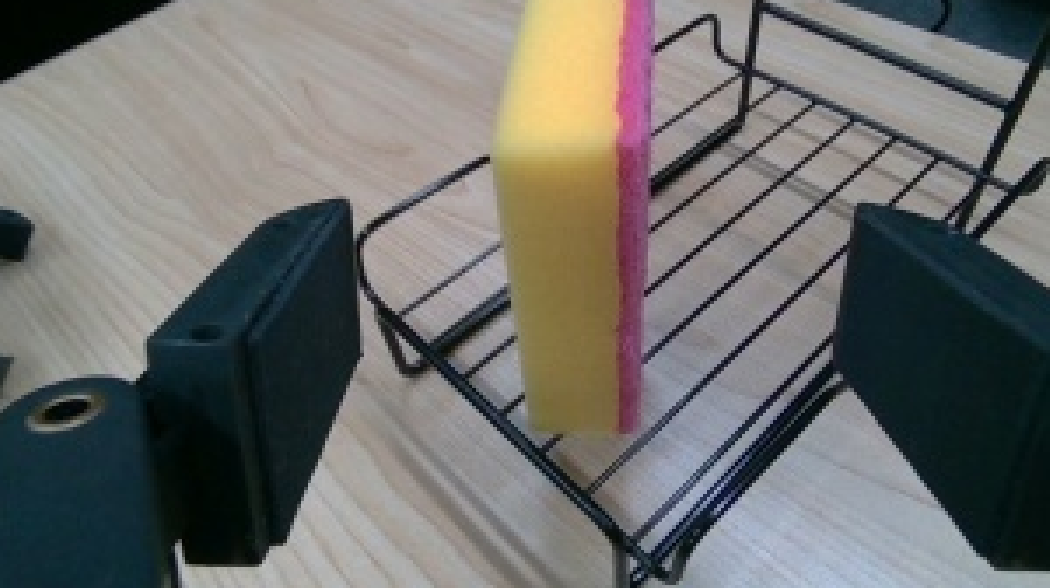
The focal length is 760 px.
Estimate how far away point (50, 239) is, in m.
0.35
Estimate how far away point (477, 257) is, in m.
0.31
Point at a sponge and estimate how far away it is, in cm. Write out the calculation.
Position in the image: (575, 204)
Edges: (497, 197), (648, 200)
Apparent size = sqrt((648 - 497)**2 + (200 - 197)**2) = 151 px
True size ~ 2.9 cm
Depth = focal length * true size / apparent size = 760 * 2.9 / 151 = 14.6 cm
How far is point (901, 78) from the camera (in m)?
0.37
